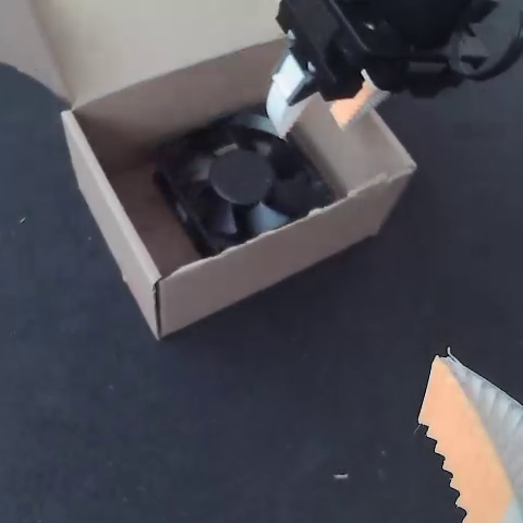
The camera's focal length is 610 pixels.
If this photo were mirrored horizontally, which would appear on the right, the round hub or the lid? Return JSON. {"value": "the lid"}
Which direction should the lid be nudged, left or right, to bring it sideways toward the round hub in the picture? Return JSON. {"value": "right"}
Treated as a south-up map, would the round hub lie to the south of the lid? Return JSON. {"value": "no"}
Which has less clearance from the photo's top edge, the round hub or the lid? Return JSON. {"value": "the lid"}
